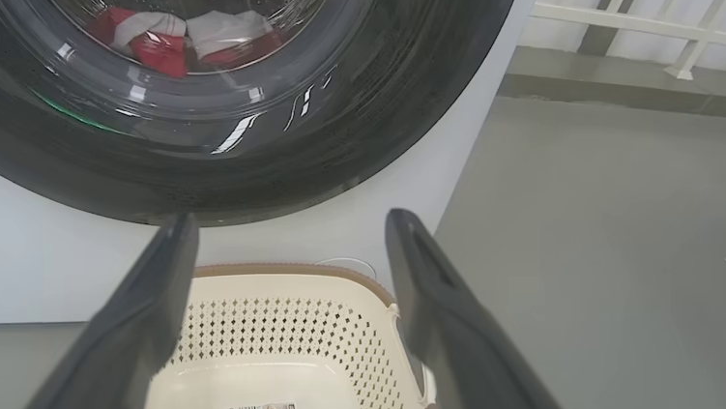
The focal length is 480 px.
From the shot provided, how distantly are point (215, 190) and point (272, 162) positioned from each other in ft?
0.19

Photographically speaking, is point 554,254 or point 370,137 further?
point 554,254

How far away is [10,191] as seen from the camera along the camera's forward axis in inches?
15.81

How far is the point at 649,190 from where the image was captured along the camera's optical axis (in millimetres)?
1125

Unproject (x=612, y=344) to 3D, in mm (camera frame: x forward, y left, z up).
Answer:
(762, -354, -199)

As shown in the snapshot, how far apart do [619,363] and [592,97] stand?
0.91 metres

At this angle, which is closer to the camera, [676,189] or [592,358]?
[592,358]

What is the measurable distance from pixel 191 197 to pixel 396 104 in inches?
7.62

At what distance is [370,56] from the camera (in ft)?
1.23

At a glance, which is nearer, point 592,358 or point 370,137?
point 370,137

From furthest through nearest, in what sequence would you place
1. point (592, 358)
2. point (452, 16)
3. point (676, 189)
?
point (676, 189) > point (592, 358) > point (452, 16)

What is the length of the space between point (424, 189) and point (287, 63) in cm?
20.8

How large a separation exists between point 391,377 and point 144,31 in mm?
432

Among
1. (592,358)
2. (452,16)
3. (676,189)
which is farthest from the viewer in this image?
(676,189)

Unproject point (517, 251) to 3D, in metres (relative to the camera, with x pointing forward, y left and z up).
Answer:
(0.876, -0.261, -0.079)

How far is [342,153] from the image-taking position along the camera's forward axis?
0.41 meters

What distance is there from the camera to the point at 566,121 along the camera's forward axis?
4.342 ft

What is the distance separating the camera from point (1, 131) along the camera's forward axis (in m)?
0.32

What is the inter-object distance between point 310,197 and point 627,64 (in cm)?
145.7

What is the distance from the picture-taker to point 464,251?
0.84 metres

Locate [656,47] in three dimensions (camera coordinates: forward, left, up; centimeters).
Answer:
(152.7, -89.4, 48.1)

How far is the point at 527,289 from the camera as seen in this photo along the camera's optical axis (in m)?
0.81

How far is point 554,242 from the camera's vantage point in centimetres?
92.0
